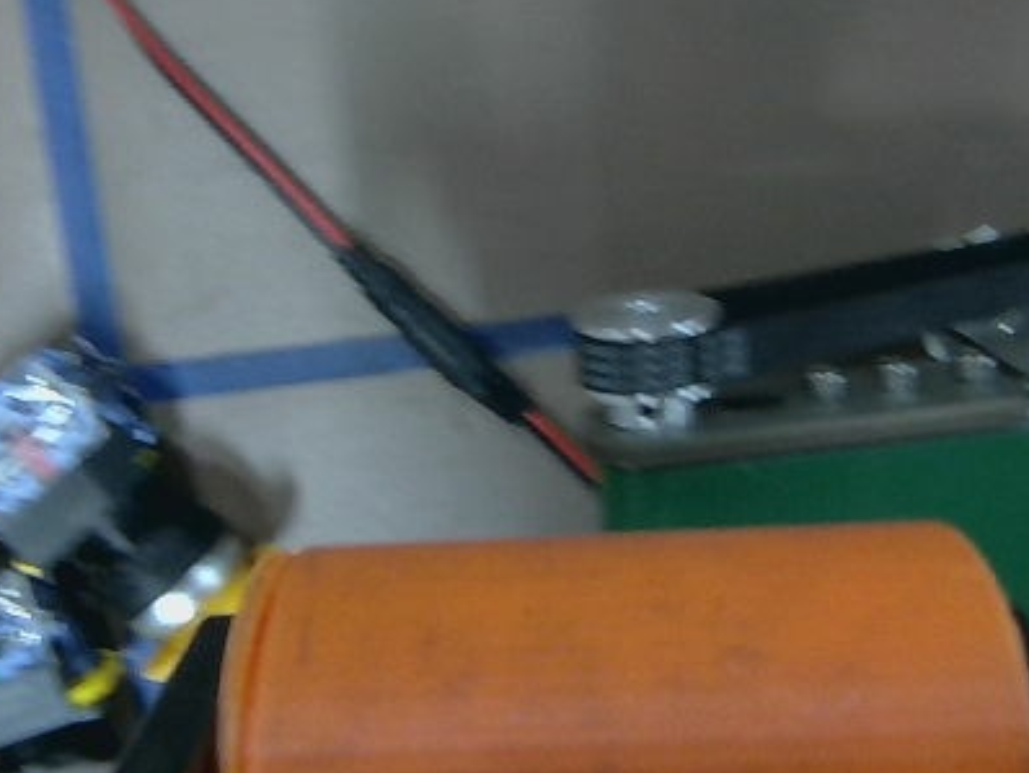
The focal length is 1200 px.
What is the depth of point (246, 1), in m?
0.274
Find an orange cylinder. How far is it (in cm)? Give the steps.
Location: (766, 678)
Edges: (226, 676), (1027, 676)
Apparent span = 1027 - 226 = 801 px
Actual span ≈ 7.5 cm
Depth = focal length × actual span / apparent span = 1200 × 7.5 / 801 = 11.2 cm
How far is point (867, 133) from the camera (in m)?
0.286
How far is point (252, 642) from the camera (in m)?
0.115
